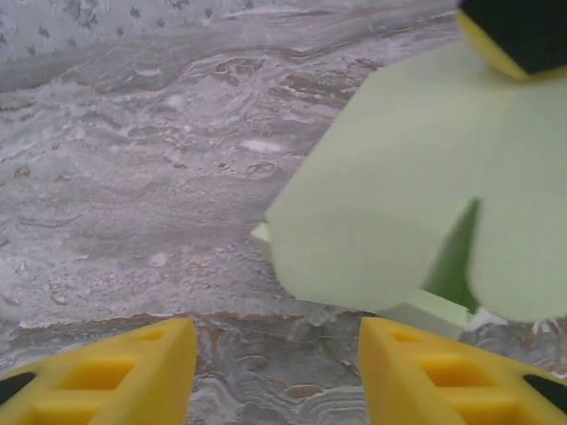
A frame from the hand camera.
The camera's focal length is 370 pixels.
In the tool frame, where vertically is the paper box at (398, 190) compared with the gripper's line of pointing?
up: 0.017 m
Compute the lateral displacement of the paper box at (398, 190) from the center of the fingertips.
right: 0.044 m
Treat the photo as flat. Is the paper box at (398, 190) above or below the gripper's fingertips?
above
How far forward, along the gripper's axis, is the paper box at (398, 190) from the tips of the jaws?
approximately 0.054 m
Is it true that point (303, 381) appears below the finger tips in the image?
yes
